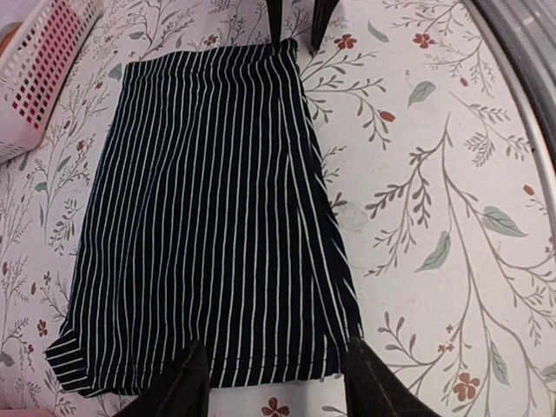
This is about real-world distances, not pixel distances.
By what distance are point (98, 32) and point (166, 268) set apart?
37.4cm

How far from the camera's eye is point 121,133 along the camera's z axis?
8.37 inches

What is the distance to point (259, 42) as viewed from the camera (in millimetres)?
224

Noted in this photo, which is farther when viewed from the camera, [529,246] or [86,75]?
[86,75]

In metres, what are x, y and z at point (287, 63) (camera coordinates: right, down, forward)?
(0.009, -0.101, 0.196)

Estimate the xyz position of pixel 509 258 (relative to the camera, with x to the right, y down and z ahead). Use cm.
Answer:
(13.2, 3.0, 12.9)

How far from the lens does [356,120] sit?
179 millimetres

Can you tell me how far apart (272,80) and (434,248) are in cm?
15.2

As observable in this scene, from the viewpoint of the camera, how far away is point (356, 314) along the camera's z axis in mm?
136

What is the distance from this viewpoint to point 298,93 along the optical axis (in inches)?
7.30

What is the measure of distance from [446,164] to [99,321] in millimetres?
241

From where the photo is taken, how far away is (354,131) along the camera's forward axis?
6.94 inches

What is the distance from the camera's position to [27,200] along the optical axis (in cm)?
24.2

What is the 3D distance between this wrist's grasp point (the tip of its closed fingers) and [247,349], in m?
0.055

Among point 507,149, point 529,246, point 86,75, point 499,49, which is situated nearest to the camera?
point 529,246

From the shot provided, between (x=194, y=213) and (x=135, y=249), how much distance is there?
0.047m

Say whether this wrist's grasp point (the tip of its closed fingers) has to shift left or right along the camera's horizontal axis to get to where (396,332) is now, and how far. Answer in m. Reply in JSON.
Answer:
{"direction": "right", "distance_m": 0.062}

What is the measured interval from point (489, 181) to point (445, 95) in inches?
2.58

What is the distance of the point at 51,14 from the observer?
0.230m

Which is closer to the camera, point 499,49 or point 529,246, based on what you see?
point 529,246

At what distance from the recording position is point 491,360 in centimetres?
11.5

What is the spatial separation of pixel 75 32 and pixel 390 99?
1.294ft

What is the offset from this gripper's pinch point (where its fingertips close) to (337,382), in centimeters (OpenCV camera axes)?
(3.2, 4.1, 3.9)

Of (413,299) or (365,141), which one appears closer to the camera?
(413,299)

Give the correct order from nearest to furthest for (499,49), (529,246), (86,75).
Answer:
(529,246), (499,49), (86,75)

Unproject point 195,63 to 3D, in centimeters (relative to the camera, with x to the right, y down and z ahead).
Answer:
(-6.5, -11.4, 21.6)

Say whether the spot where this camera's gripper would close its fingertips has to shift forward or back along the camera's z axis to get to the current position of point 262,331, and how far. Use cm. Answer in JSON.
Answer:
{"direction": "forward", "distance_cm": 4.9}
